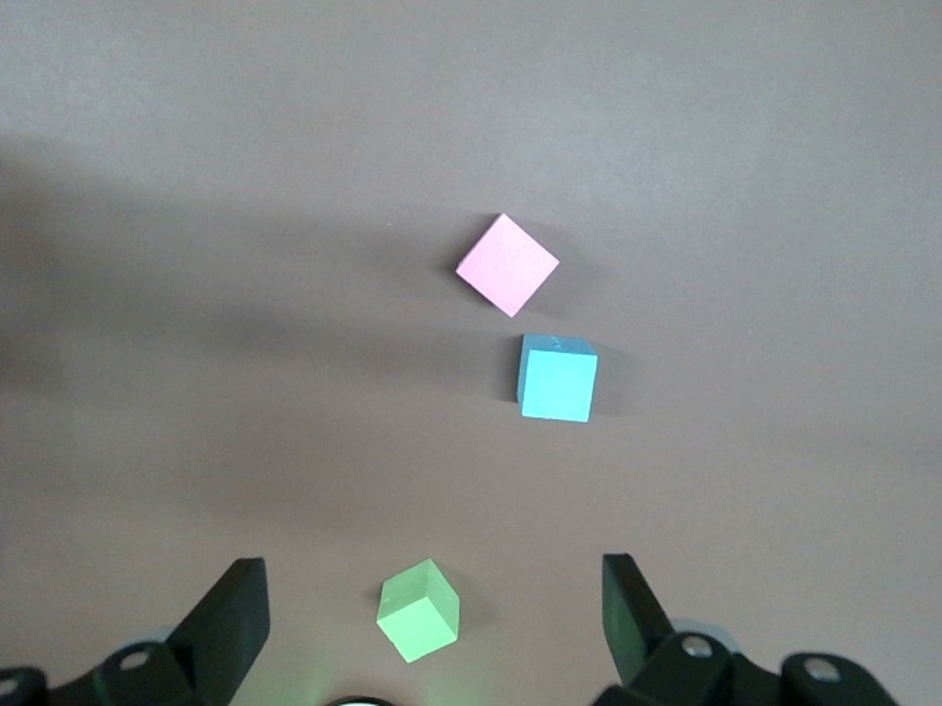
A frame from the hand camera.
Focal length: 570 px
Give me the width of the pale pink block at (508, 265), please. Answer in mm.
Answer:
59
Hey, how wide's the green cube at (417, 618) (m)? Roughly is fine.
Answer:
0.08
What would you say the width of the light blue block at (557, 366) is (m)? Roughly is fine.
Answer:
0.06
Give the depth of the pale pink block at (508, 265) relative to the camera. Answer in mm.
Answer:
454
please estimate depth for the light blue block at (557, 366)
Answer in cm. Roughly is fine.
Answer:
48
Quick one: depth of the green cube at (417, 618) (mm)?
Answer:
557
